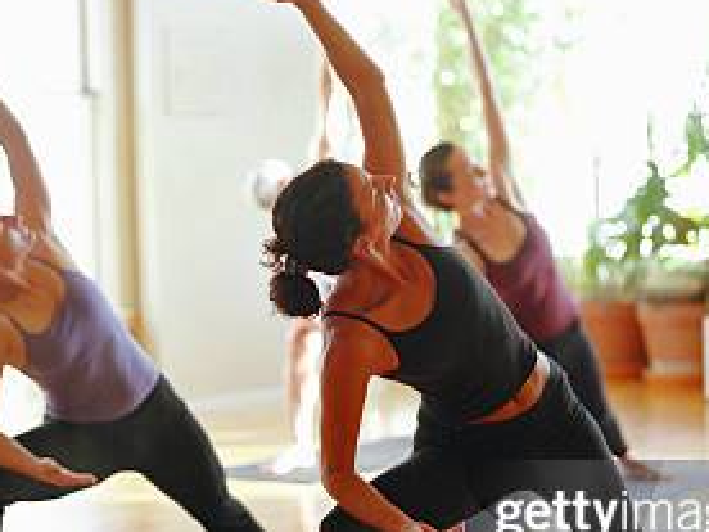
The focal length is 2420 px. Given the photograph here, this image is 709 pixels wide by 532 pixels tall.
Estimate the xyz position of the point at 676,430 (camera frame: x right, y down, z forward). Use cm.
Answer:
(112, 57, 844)

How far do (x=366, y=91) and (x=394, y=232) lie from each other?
1.34ft

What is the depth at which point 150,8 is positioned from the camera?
921 cm

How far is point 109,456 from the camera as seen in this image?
5096 mm

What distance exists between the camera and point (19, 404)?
888cm

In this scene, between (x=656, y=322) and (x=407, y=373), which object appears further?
(x=656, y=322)

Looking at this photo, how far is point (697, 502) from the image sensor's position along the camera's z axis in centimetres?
675

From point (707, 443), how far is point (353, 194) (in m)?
4.62

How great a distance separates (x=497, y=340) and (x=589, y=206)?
6578 millimetres

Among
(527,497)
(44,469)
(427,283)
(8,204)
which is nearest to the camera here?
(427,283)

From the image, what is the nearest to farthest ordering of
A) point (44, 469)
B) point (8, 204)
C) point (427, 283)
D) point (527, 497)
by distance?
point (427, 283) < point (44, 469) < point (527, 497) < point (8, 204)

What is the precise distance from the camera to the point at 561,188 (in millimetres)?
10539

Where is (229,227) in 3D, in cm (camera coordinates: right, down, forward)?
(-49, -15, 951)

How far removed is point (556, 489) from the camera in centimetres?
415

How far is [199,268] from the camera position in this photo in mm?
9413

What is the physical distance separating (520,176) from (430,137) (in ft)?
1.39

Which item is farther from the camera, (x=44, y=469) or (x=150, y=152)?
(x=150, y=152)

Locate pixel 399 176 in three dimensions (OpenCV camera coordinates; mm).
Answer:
(76, -153, 4131)

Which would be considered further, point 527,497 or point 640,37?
point 640,37

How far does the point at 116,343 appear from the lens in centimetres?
509

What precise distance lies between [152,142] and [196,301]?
2.18 feet

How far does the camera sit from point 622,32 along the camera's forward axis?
1038 cm

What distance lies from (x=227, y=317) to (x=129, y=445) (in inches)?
175
